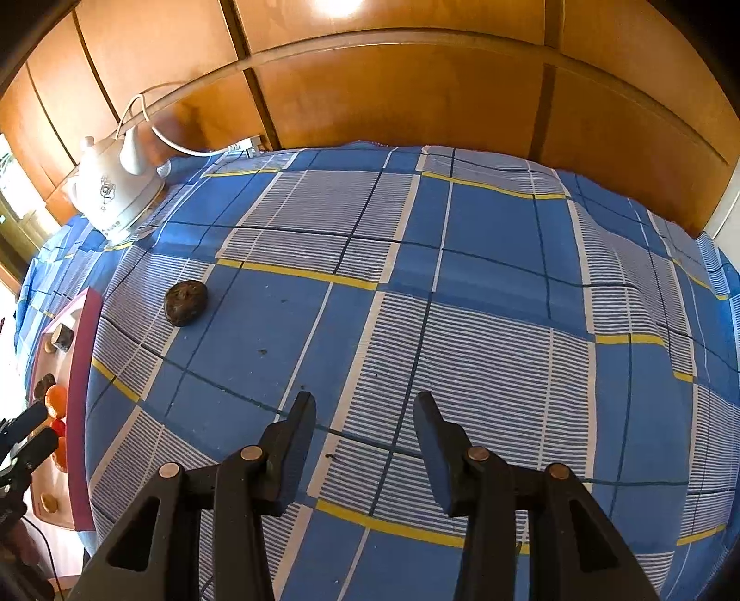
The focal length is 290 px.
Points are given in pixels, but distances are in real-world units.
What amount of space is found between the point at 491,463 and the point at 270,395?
0.150m

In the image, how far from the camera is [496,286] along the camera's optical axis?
19.9 centimetres

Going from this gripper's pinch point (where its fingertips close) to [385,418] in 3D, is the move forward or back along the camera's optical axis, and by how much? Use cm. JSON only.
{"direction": "forward", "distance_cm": 3.6}

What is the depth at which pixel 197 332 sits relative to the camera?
0.704 ft

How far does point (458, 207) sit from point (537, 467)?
0.227 m

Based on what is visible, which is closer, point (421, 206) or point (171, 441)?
point (171, 441)

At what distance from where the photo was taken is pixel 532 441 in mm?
143

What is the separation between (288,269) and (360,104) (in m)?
0.253

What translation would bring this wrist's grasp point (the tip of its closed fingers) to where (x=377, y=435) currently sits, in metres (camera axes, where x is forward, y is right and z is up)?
(0.031, 0.006, -0.031)

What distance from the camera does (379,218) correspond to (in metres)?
0.247

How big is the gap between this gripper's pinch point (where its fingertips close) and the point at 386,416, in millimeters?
43

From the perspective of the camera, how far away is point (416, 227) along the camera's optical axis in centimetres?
23.6

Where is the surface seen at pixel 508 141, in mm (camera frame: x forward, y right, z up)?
(277, 185, 234)

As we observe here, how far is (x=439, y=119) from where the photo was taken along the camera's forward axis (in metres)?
0.283

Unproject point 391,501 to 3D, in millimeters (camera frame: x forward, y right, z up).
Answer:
(139, 16, -102)

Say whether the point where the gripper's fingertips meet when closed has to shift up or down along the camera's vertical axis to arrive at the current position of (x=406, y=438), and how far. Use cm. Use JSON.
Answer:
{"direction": "down", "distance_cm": 3.2}

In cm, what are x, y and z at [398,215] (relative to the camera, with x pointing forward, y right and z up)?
(24.6, 3.1, 9.8)

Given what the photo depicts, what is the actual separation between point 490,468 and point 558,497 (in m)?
0.024

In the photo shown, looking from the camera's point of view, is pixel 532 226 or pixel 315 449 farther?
pixel 532 226

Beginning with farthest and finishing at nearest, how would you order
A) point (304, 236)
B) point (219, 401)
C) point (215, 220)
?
point (215, 220)
point (304, 236)
point (219, 401)

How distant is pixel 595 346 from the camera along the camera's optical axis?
0.164m

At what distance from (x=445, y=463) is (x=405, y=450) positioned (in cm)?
8.6

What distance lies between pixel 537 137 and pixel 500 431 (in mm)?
348

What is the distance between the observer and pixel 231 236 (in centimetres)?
26.6

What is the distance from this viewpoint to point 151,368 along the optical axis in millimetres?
203

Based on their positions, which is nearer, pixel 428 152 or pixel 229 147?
pixel 428 152

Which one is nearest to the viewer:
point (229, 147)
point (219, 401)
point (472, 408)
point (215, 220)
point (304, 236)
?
point (472, 408)
